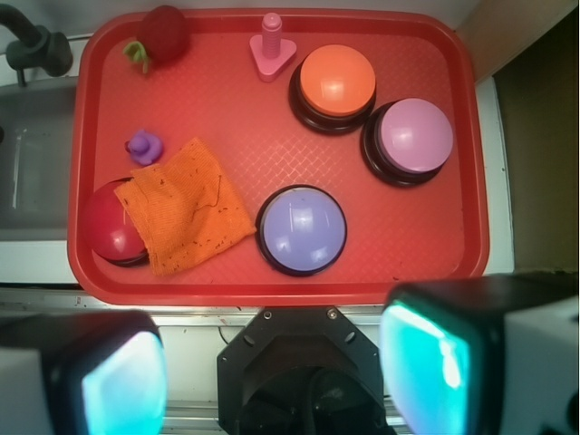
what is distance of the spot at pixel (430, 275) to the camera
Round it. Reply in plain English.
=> The camera sees the spot at pixel (430, 275) at a depth of 29 cm.
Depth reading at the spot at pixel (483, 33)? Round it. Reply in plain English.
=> The camera sees the spot at pixel (483, 33) at a depth of 28 cm.
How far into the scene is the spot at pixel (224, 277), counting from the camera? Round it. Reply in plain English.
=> Seen from the camera, the spot at pixel (224, 277) lies at a depth of 29 cm.
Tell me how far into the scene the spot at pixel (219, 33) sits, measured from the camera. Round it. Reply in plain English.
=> The estimated depth of the spot at pixel (219, 33) from the camera is 31 cm.
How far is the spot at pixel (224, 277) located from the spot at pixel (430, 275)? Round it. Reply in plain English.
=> The distance from the spot at pixel (224, 277) to the spot at pixel (430, 275) is 21 cm.
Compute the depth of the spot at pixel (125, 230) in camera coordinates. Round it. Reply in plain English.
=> The spot at pixel (125, 230) sits 25 cm from the camera.
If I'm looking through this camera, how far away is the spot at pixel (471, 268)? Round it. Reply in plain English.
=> The z-distance from the camera to the spot at pixel (471, 268) is 29 cm.
